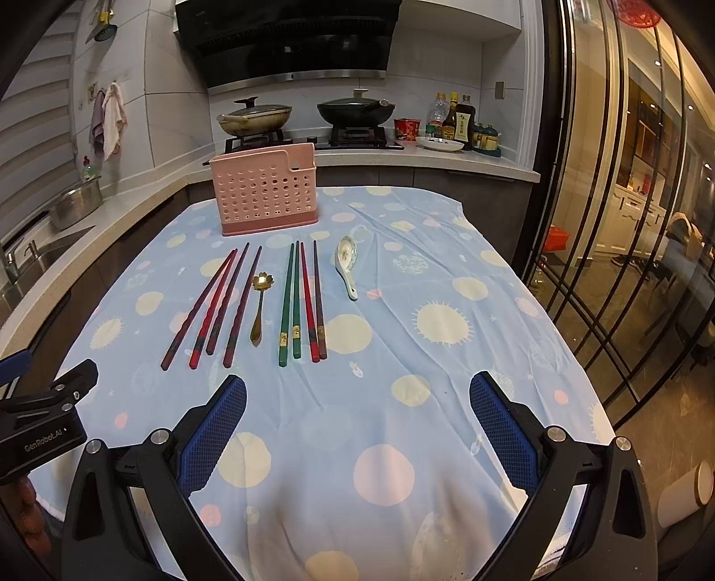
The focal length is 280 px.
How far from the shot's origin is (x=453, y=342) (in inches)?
10.91

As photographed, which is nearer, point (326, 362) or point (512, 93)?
point (326, 362)

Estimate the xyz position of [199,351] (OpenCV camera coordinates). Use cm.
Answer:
(-16.8, 5.3, 25.3)

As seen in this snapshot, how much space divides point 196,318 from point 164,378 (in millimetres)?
89

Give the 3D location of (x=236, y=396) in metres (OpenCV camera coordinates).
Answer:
(-0.050, 0.039, 0.100)

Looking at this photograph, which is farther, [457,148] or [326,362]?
[457,148]

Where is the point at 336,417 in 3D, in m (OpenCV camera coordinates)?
(-0.019, 0.094, 0.210)

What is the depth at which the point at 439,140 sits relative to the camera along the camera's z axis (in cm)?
98.0

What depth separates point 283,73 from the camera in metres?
0.941

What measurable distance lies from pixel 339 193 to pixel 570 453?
0.654 meters

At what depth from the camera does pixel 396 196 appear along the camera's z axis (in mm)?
612

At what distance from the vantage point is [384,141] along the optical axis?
956 mm

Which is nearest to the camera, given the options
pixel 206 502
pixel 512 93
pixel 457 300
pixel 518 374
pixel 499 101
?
pixel 206 502

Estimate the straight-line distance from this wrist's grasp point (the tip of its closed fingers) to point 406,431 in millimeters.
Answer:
104

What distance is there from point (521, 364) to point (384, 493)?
0.624 feet

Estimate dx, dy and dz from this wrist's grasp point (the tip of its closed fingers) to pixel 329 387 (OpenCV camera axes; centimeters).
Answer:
(-2.7, 3.9, 10.5)

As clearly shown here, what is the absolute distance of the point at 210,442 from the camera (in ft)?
0.245

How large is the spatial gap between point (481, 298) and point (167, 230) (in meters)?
0.634

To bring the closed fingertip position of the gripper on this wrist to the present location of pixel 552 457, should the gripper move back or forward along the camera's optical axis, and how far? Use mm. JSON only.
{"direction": "back", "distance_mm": 75}

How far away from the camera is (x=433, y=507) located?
150 millimetres

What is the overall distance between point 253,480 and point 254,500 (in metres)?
0.017

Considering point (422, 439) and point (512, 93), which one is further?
point (512, 93)

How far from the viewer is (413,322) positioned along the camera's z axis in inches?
11.77

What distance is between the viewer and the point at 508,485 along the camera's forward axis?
15.6cm

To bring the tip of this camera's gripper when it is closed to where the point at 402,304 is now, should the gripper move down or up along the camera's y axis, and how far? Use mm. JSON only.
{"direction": "up", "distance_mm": 32}

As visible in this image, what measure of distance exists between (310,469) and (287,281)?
23.6 centimetres

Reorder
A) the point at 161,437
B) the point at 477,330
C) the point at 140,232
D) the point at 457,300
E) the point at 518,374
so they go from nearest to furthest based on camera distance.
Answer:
the point at 161,437 → the point at 518,374 → the point at 477,330 → the point at 457,300 → the point at 140,232
